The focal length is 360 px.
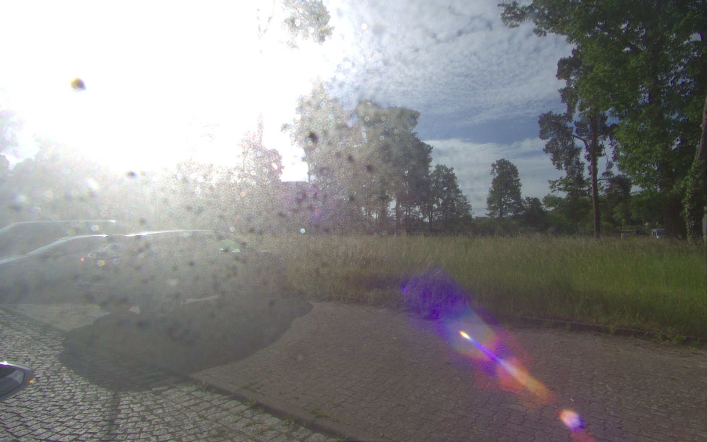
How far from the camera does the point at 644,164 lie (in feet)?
75.7

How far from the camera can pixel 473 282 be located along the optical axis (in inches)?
287

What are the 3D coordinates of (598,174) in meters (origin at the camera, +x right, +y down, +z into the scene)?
(26.73, -5.63, 39.54)

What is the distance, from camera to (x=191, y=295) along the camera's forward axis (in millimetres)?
6827

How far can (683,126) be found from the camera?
64.3ft

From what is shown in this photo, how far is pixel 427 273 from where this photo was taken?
8545 millimetres

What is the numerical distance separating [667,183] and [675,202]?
146 centimetres

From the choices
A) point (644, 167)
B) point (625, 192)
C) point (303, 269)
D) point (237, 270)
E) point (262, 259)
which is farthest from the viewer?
point (625, 192)

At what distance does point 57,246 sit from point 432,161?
45302 mm

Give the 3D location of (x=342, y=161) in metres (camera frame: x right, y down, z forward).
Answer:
(-1.69, -9.54, 53.74)

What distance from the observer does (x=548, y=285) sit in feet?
21.7

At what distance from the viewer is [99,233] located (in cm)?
1168

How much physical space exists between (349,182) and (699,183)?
55.5 m

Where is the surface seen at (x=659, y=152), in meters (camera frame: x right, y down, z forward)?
(17.38, -4.11, 20.53)

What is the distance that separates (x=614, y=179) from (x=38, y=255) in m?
43.2

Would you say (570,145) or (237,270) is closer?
(237,270)

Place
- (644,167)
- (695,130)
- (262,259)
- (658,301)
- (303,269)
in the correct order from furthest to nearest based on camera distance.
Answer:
(644,167) → (695,130) → (303,269) → (262,259) → (658,301)

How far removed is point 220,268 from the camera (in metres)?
7.37

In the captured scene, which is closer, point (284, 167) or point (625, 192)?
point (625, 192)

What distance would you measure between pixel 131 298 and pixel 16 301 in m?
4.73

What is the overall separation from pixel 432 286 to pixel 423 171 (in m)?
46.9

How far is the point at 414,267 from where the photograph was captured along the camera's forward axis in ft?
30.4
